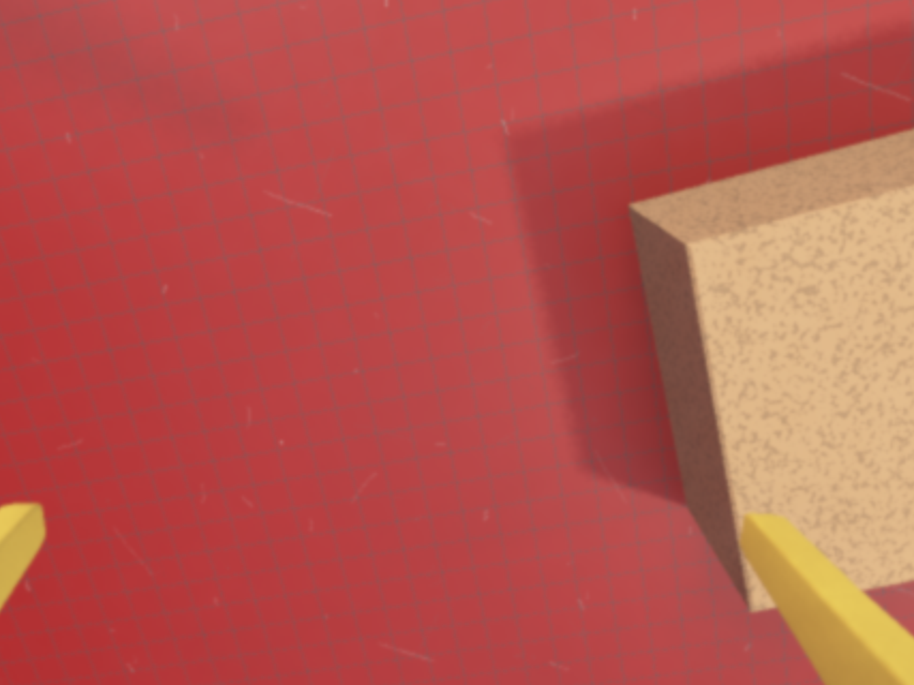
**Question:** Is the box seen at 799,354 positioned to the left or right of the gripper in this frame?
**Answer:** The answer is right.

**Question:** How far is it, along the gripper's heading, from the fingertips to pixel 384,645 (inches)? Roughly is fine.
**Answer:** Approx. 5in.

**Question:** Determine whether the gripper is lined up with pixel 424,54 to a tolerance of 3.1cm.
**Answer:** Nope.

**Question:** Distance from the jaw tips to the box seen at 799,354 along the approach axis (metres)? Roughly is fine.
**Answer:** Roughly 0.06m.

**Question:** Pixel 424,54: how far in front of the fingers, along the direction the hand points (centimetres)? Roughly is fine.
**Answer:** That'd be 12cm.

